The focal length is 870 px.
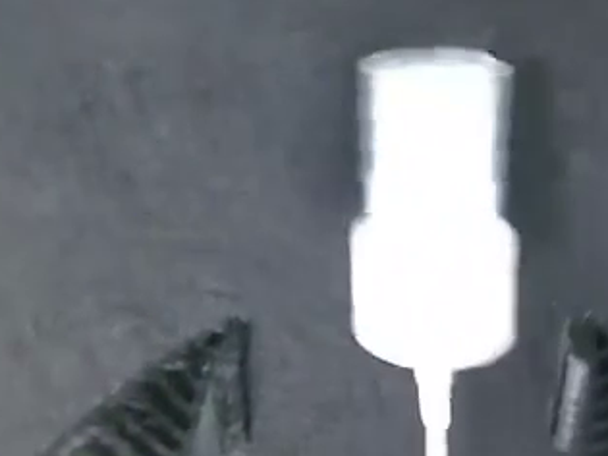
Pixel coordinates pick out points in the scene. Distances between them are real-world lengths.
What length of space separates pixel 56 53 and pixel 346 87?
42mm

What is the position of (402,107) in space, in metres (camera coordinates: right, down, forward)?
(0.014, -0.017, 0.121)

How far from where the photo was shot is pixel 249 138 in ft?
0.428

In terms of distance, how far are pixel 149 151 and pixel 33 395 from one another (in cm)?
5.3

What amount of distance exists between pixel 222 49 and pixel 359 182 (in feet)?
0.094

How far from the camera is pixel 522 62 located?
0.124 m

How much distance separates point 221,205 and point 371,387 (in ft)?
0.140

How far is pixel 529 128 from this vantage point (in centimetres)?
12.9

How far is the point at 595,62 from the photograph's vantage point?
0.406 ft

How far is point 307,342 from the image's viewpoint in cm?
14.7

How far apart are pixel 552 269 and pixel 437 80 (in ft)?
0.129

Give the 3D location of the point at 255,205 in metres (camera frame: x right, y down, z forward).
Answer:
(-0.008, -0.003, 0.136)

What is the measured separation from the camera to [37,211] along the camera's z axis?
0.455 ft

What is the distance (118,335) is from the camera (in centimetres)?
14.9

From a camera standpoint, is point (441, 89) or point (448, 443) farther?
point (448, 443)

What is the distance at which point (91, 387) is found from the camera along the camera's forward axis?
0.505 ft

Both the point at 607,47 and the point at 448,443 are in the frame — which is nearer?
the point at 607,47

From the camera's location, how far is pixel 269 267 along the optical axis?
0.141 meters

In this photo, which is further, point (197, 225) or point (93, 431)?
point (197, 225)

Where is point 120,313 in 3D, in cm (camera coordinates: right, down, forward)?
(-3.1, 1.4, 14.7)
